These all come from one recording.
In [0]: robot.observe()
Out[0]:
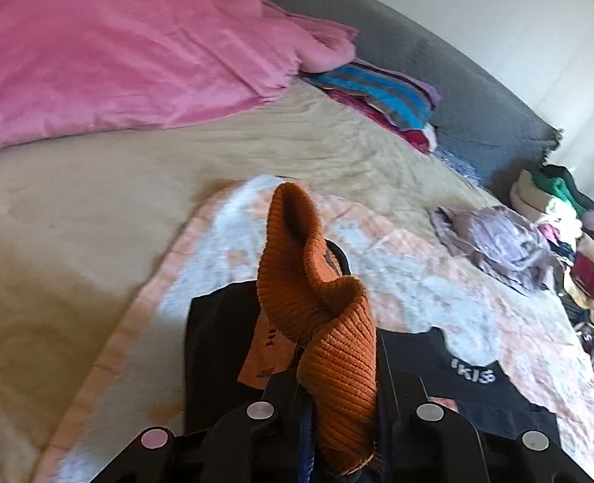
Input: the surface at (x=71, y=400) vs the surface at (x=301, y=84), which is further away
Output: The farther one is the surface at (x=301, y=84).
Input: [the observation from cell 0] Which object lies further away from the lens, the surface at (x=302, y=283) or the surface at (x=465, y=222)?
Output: The more distant is the surface at (x=465, y=222).
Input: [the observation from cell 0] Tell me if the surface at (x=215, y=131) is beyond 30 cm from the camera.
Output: yep
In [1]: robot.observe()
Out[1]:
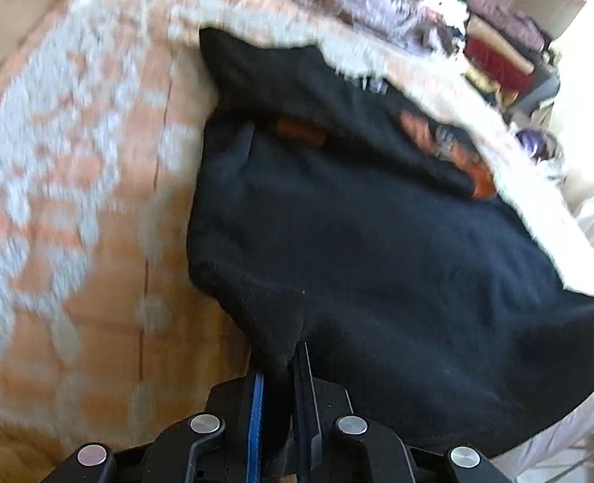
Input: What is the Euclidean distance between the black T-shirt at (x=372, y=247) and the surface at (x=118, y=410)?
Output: 17.4 cm
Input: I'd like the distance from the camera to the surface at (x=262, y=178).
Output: About 22.6 cm from the camera.
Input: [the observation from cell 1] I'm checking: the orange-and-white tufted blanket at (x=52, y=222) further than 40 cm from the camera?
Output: nope
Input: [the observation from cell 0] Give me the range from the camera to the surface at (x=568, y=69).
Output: Approximately 155.3 cm.
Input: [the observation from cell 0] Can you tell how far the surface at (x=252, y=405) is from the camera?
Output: The surface at (x=252, y=405) sits about 8.0 cm away.
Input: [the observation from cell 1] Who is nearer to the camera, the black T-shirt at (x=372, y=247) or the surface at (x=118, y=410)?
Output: The surface at (x=118, y=410), by the look of it.
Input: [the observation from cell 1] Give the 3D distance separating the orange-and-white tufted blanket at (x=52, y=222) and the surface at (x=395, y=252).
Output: The distance is about 20.6 cm.
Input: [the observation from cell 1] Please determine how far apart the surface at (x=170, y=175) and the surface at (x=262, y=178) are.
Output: 5.7 cm or so.
